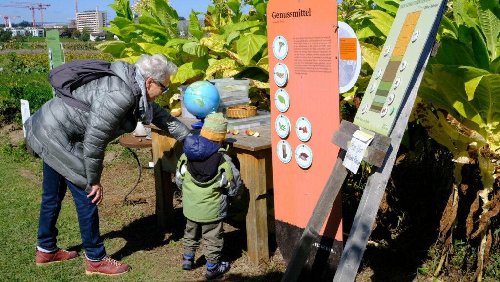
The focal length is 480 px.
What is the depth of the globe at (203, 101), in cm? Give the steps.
Endpoints: (201, 80), (201, 118)
Actual span ≈ 31.5 cm
Apparent span = 118 - 80 = 38 px
Distance from the camera = focal length × actual span / apparent span = 480 × 31.5 / 38 = 397.9 cm
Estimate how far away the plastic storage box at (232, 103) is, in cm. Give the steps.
Endpoints: (219, 105), (248, 104)
Actual span ≈ 26.1 cm
Apparent span = √((248 - 219)² + (105 - 104)²) = 29 px
Distance from the camera = focal length × actual span / apparent span = 480 × 26.1 / 29 = 432.0 cm
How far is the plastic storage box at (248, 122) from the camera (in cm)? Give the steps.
Endpoints: (227, 124), (270, 116)
Actual span ≈ 36.4 cm
Apparent span = √((270 - 227)² + (124 - 116)²) = 44 px
Distance from the camera = focal length × actual span / apparent span = 480 × 36.4 / 44 = 397.1 cm
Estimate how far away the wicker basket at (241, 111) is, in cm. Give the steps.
Endpoints: (226, 111), (257, 111)
Actual span ≈ 25.8 cm
Apparent span = 257 - 226 = 31 px
Distance from the camera = focal length × actual span / apparent span = 480 × 25.8 / 31 = 399.5 cm
